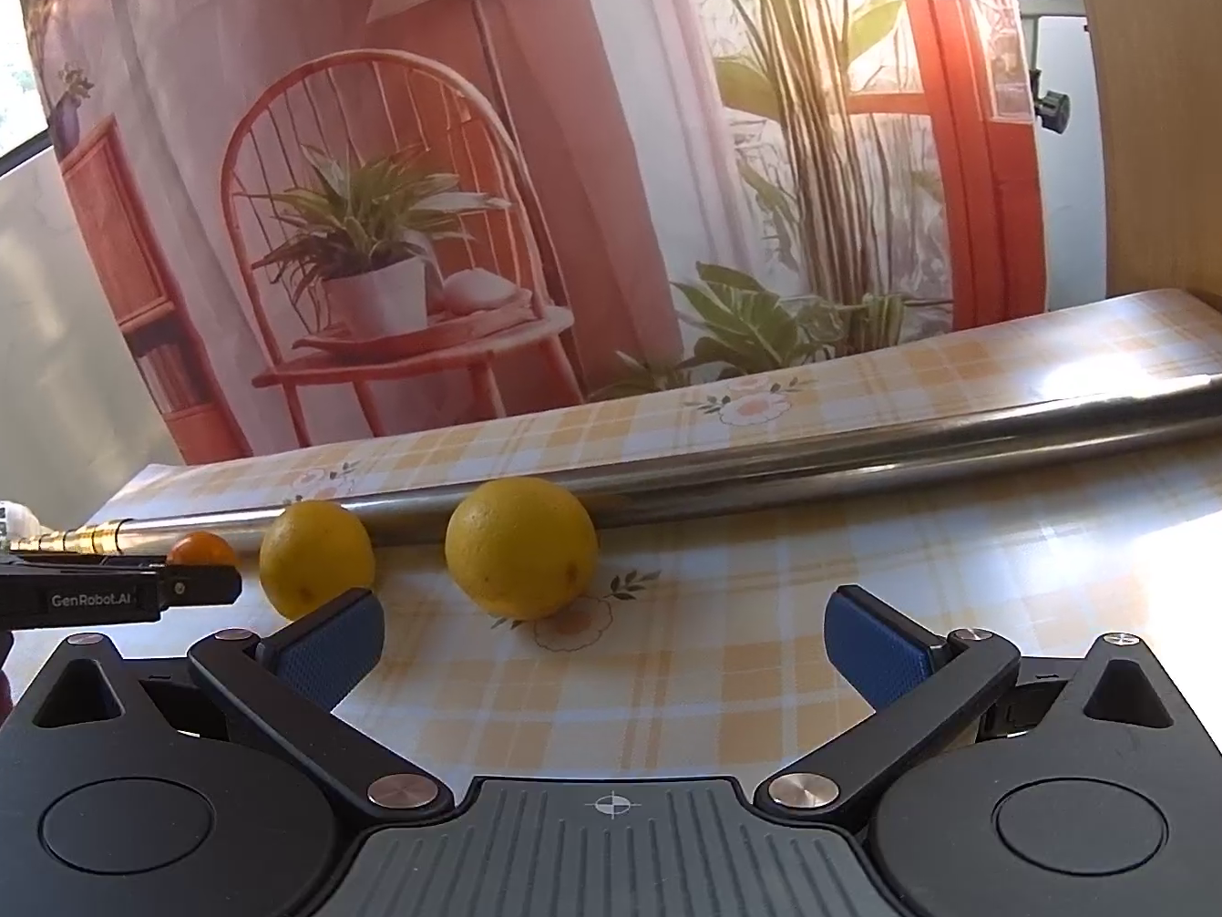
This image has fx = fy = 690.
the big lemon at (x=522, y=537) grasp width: 0.058 m
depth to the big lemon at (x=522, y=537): 0.238 m
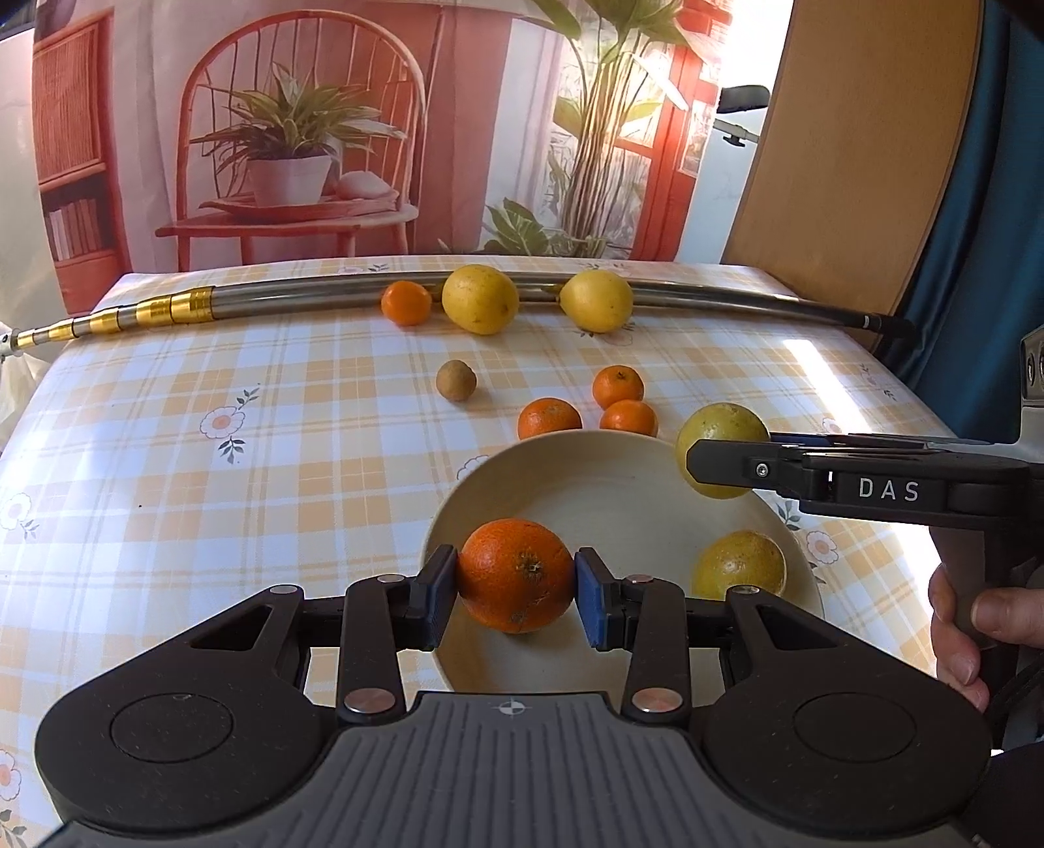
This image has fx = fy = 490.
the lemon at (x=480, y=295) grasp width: 0.060 m
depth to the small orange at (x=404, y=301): 0.365 m
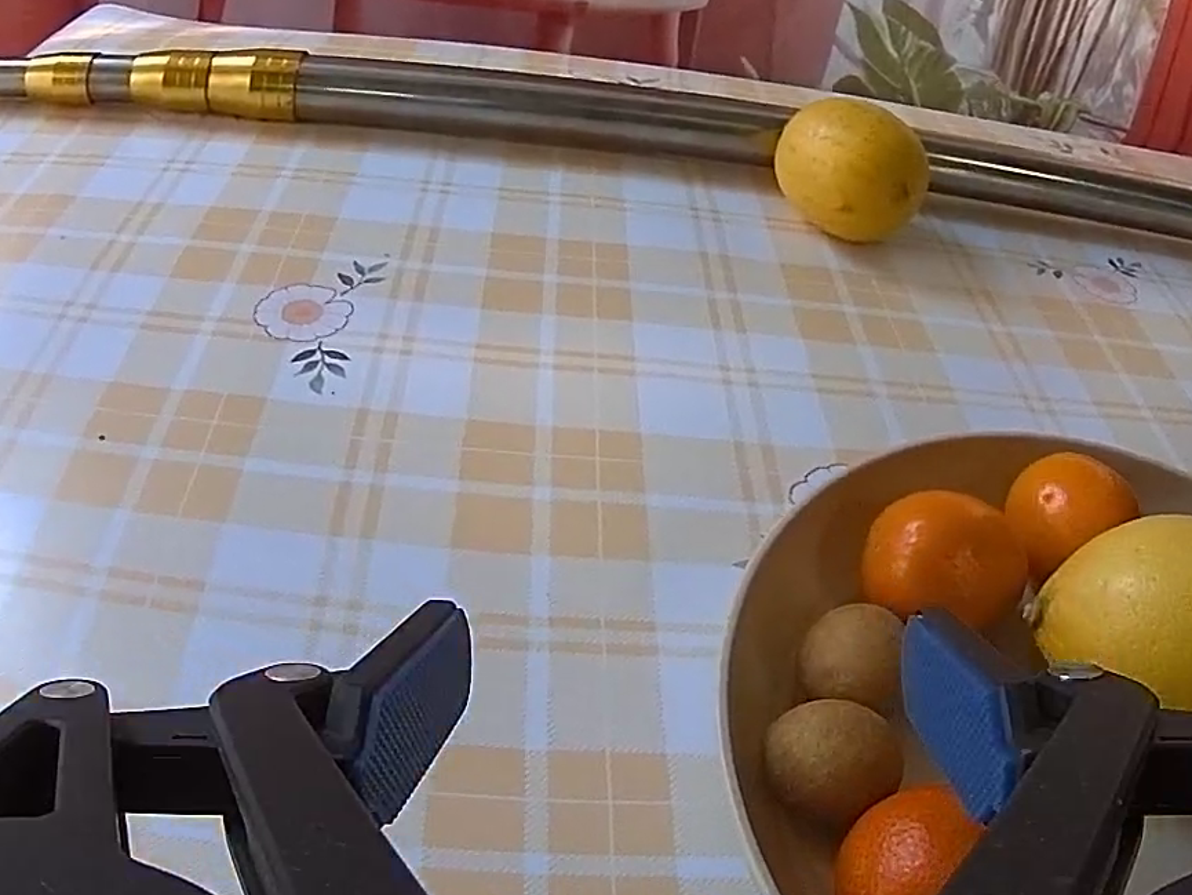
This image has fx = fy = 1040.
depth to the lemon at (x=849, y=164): 0.370 m
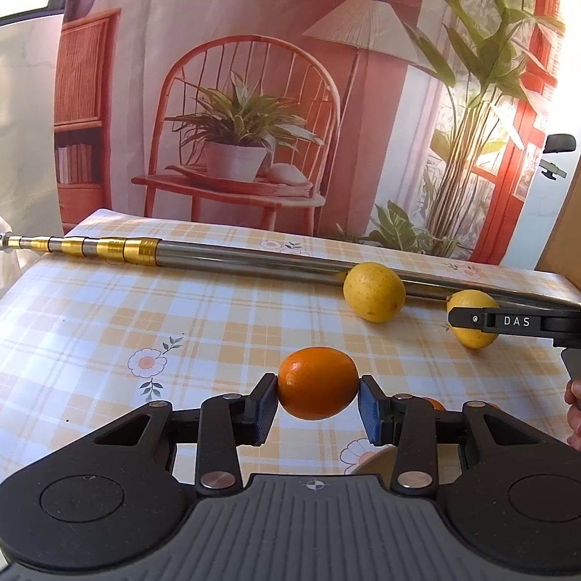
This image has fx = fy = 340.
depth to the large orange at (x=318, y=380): 0.131 m
